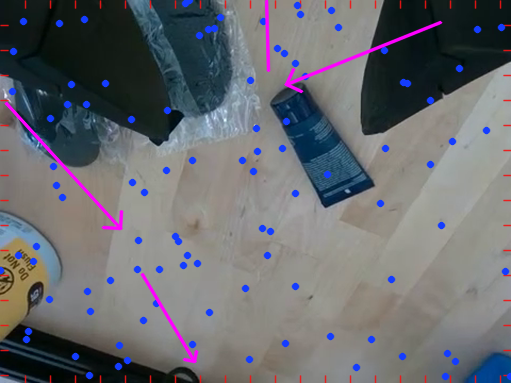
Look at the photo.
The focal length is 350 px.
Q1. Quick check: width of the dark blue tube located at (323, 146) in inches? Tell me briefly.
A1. In reality, the dark blue tube located at (323, 146) is 1.3 inches wide.

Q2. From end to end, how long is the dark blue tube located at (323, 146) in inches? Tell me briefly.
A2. The length of the dark blue tube located at (323, 146) is about 3.9 inches.

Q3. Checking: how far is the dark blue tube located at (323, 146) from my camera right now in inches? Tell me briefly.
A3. The camera sees the dark blue tube located at (323, 146) at a depth of 9.9 inches.

